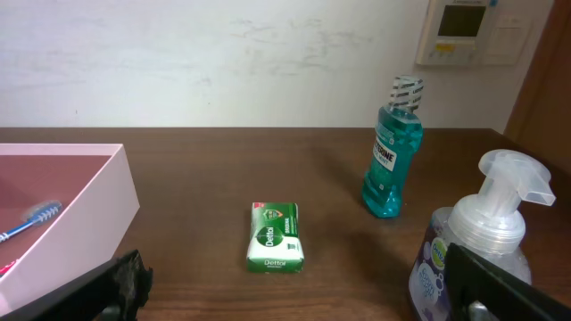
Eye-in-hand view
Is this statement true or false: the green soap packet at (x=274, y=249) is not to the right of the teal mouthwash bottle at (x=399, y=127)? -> True.
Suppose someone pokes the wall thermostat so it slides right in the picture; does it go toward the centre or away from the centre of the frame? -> Away from the centre.
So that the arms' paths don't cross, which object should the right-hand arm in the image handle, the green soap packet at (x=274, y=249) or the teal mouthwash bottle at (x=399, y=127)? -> The teal mouthwash bottle.
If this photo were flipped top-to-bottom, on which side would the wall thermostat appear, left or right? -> Right.
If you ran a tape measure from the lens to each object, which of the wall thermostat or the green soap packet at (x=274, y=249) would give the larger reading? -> The wall thermostat.
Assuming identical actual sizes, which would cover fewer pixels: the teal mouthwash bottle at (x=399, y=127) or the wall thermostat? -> The wall thermostat.
